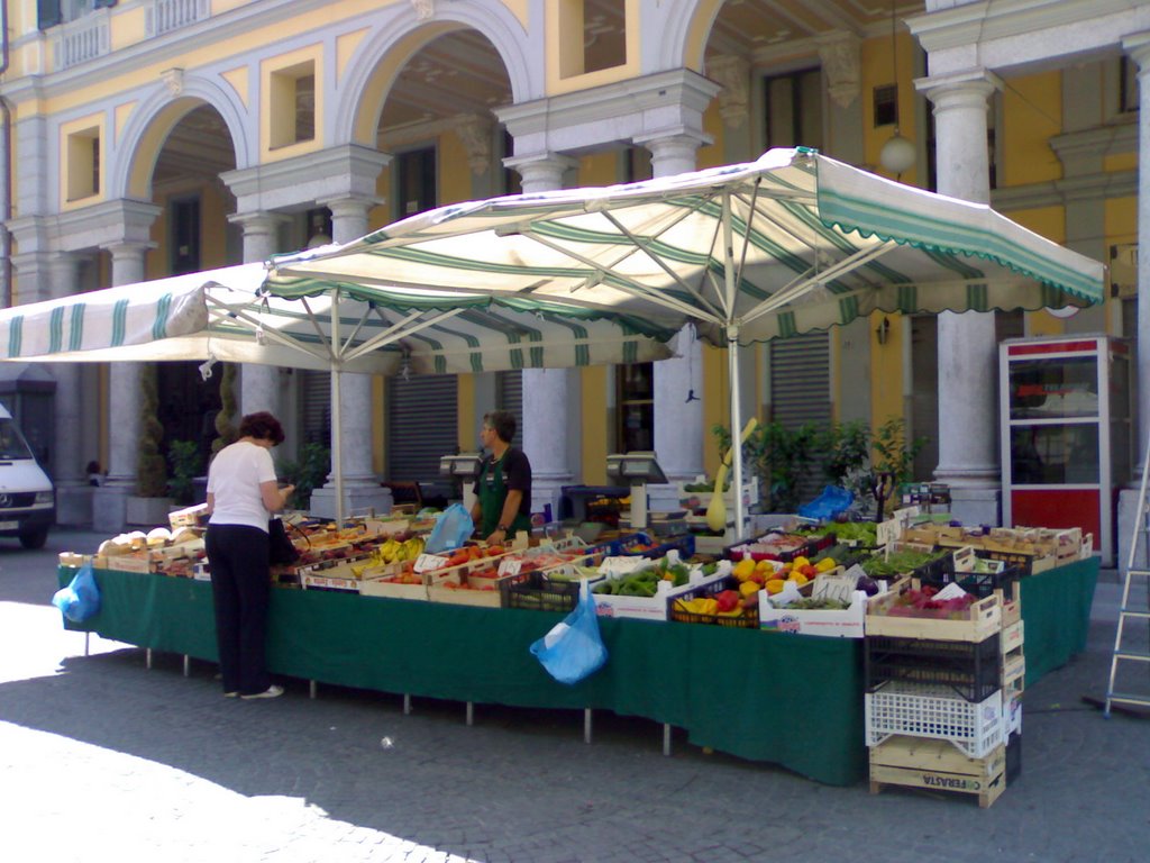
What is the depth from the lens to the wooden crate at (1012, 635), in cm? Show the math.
Edges: (1022, 619), (1003, 654)
Physical span across the view ≈ 19.6 cm
Apparent span = √((1022 - 1003)² + (654 - 619)²) = 40 px
Focal length ≈ 1080 px
Distance from the camera = focal length · physical span / apparent span = 1080 · 19.6 / 40 = 529.2 cm
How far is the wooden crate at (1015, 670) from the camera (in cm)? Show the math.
Edges: (1017, 647), (1013, 694)
Physical span across the view ≈ 22.9 cm
Apparent span = √((1017 - 1013)² + (694 - 647)²) = 47 px
Distance from the camera = focal length · physical span / apparent span = 1080 · 22.9 / 47 = 526.2 cm
